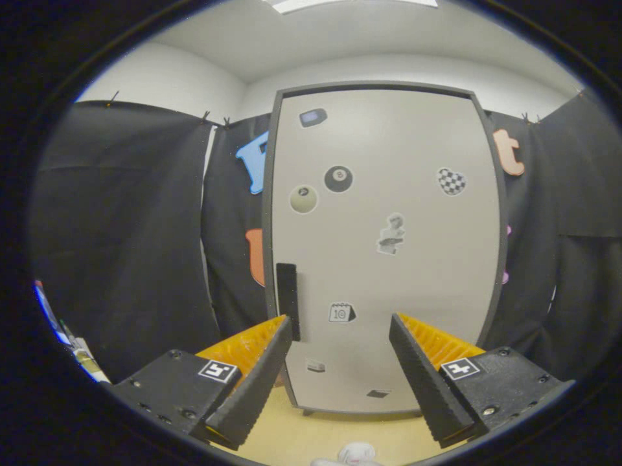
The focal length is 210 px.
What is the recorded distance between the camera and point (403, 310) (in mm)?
275

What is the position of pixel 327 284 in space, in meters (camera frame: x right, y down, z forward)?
(0.024, 0.089, 0.310)

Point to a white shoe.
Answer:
(355, 452)

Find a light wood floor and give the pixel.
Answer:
[302, 433]

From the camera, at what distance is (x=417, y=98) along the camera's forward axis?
0.26 meters

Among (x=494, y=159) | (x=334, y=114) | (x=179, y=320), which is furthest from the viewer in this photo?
(x=179, y=320)

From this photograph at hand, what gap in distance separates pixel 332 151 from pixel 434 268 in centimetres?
25.2

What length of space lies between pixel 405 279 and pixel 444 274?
59 mm

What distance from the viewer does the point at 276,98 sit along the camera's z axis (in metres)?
0.34

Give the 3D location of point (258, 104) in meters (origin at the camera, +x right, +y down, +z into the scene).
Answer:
(-0.434, -1.135, 1.318)

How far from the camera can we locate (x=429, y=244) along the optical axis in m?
0.26

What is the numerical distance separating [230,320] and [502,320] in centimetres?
139.2

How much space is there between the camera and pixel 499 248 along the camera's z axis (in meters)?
0.22

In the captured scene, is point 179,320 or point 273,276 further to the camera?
point 179,320

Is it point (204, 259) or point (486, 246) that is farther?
point (204, 259)

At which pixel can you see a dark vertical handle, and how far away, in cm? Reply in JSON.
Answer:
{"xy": [287, 294], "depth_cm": 31.4}

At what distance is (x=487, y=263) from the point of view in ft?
0.76

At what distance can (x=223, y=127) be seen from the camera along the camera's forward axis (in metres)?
1.11

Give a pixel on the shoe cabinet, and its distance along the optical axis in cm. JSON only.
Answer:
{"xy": [386, 193], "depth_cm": 28.1}

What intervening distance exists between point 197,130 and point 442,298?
4.757ft

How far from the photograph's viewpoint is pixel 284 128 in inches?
13.03
